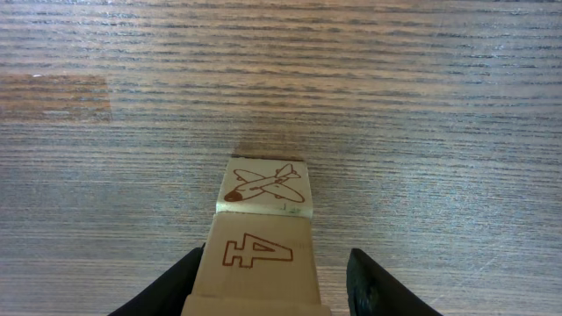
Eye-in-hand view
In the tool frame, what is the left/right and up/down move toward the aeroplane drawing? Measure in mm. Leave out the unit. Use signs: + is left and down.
(7, -22)
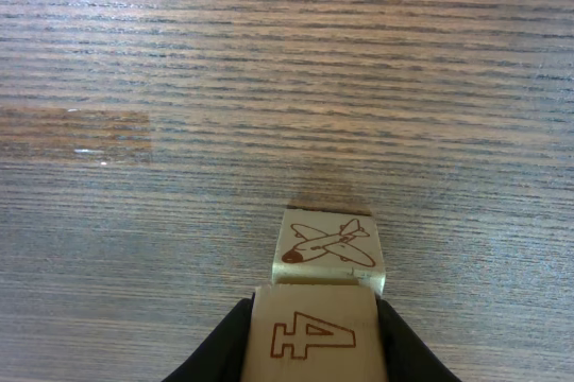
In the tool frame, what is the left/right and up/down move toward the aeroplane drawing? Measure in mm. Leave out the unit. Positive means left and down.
(-2, -15)
